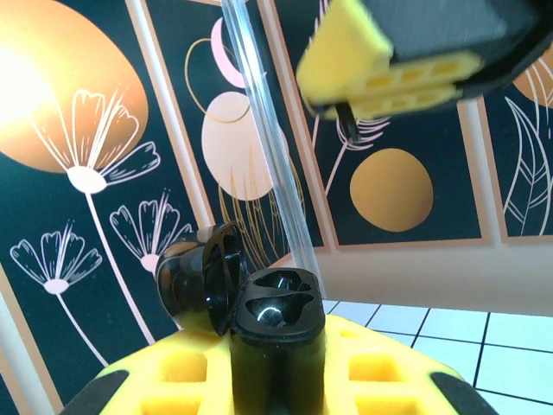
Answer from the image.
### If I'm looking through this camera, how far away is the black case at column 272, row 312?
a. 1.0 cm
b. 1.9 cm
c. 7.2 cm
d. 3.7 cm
c. 7.2 cm

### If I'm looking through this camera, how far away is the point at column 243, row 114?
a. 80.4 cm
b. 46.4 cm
a. 80.4 cm

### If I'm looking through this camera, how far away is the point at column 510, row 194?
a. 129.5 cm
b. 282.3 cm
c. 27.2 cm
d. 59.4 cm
d. 59.4 cm

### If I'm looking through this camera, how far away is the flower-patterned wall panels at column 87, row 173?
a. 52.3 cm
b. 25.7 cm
a. 52.3 cm

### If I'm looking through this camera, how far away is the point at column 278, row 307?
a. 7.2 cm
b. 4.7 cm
a. 7.2 cm

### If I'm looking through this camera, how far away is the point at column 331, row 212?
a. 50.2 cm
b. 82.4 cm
b. 82.4 cm

